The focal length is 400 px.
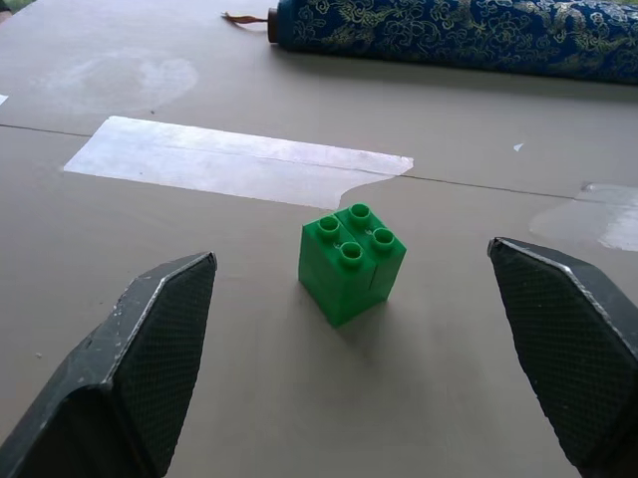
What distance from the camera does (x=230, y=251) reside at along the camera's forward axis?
0.539ft

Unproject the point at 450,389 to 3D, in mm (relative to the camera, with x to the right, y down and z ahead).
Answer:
(45, 51, 133)

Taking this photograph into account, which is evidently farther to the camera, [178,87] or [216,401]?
[178,87]

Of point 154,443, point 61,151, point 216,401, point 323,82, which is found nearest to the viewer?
point 154,443

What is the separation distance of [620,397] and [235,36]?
1.030ft

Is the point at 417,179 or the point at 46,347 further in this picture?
the point at 417,179

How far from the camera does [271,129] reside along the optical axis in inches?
8.70

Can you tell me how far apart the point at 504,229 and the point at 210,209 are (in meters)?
0.138

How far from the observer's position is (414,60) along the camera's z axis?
0.279 metres

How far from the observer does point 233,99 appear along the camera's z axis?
23.9 centimetres

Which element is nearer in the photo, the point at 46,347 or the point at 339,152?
the point at 46,347

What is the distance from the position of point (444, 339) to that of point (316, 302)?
49mm

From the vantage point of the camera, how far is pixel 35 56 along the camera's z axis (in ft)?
0.846

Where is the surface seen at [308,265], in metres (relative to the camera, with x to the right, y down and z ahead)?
(-0.004, 0.009, 0.145)

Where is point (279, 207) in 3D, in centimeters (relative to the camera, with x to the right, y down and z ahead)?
(-1.8, -1.5, 18.3)

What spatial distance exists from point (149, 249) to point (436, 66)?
0.779ft

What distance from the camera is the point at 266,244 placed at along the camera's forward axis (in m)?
0.168

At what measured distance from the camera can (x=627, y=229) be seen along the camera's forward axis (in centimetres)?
19.2

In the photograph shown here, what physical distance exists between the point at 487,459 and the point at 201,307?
0.096m

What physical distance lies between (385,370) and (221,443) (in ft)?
0.190

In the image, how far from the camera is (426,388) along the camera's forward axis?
0.437 ft

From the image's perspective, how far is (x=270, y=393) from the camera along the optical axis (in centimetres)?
12.7

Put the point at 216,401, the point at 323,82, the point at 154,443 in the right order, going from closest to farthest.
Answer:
the point at 154,443 < the point at 216,401 < the point at 323,82
